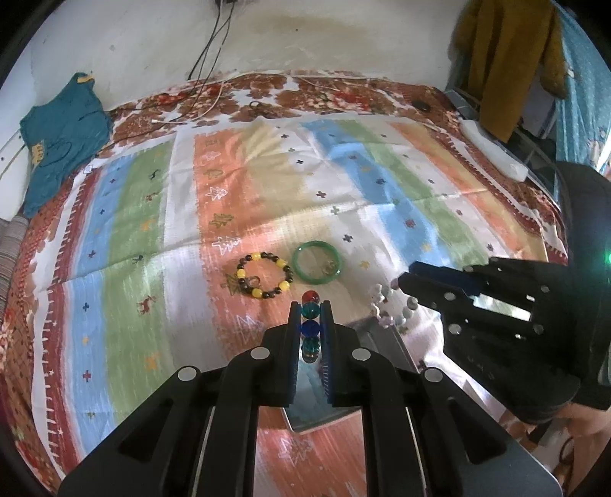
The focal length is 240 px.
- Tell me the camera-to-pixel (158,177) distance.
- 42.2 centimetres
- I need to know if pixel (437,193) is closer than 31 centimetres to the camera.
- Nope
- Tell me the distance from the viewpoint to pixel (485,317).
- 9.7 centimetres
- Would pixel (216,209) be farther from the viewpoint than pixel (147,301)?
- Yep
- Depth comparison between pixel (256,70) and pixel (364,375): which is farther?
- Pixel (256,70)
